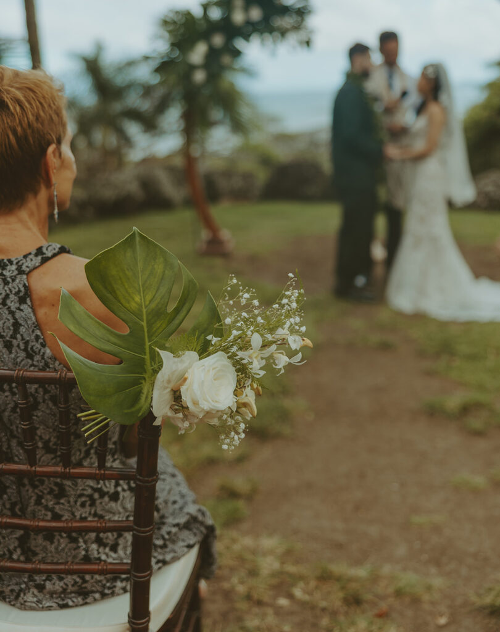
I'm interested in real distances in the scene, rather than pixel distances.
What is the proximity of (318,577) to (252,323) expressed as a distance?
64.8 inches

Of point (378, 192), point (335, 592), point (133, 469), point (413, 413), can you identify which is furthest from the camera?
point (378, 192)

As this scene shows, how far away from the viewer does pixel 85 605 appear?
138 centimetres

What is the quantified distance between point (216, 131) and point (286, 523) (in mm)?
6738

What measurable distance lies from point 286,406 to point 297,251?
4470mm

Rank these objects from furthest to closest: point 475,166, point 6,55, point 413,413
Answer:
point 475,166 > point 413,413 > point 6,55

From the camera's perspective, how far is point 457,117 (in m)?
5.84

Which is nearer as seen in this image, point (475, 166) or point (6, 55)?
point (6, 55)

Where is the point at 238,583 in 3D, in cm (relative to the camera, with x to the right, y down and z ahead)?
(-5, 107, 234)

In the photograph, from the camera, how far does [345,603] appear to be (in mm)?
2207

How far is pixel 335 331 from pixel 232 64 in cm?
345

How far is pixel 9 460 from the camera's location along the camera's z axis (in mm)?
1404

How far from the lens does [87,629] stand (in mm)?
1262

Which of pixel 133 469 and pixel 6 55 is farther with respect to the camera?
pixel 6 55

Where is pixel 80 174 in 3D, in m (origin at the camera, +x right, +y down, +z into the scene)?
(-3.58, -2.99, 12.36)

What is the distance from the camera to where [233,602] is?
2264mm

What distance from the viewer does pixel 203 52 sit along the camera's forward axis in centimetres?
640

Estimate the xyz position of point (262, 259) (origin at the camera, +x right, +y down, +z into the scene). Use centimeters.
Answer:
(17, -74, 765)

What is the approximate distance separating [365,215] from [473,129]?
6.99 metres

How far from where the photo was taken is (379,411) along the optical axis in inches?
151

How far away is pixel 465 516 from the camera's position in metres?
2.75

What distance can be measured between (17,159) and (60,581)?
3.30ft

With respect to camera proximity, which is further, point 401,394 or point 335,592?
point 401,394
